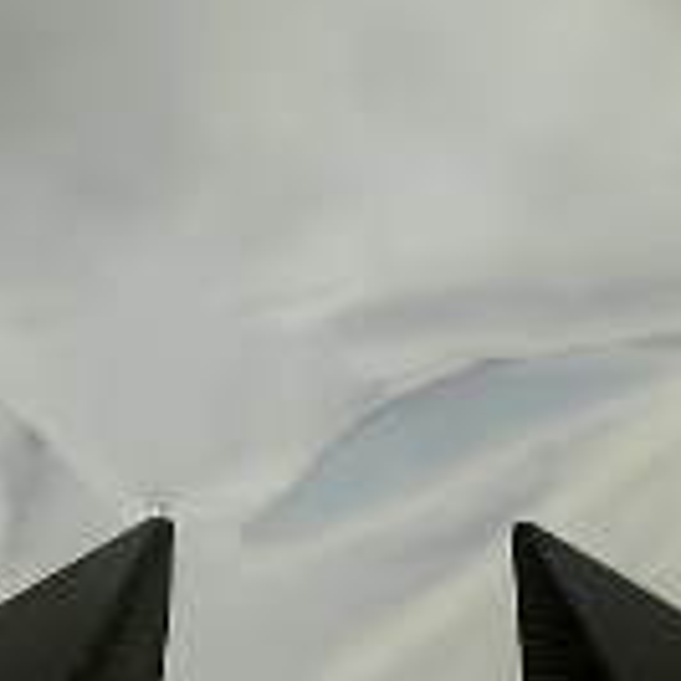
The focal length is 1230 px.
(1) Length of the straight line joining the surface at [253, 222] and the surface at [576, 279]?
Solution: ~68 mm
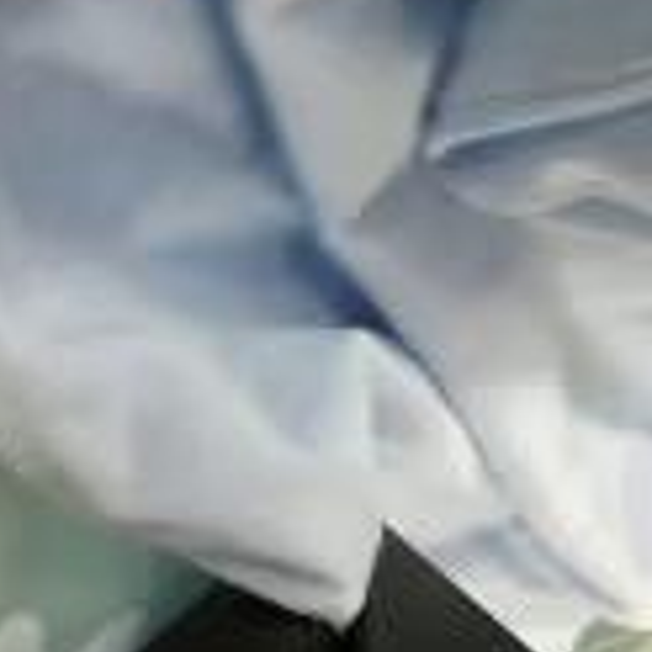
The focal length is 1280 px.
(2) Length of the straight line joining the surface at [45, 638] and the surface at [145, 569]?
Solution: ~17 mm
